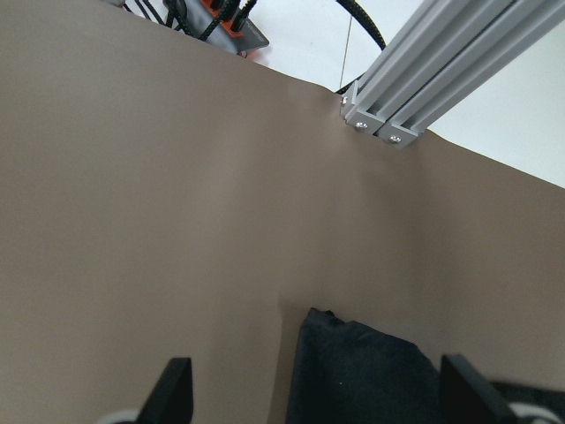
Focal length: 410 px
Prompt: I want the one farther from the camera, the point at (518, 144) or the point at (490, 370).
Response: the point at (518, 144)

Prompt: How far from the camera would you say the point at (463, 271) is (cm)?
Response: approx. 34.0 centimetres

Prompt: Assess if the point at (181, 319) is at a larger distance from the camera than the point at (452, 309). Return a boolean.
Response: false

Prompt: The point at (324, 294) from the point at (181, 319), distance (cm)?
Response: approx. 9.8 centimetres

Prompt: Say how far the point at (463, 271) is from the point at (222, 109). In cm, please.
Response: approx. 23.5 centimetres

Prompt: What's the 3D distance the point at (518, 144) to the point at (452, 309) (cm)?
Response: approx. 31.3 centimetres

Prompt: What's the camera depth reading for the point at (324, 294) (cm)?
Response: approx. 28.6 centimetres

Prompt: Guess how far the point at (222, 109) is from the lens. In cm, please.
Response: approx. 30.9 centimetres

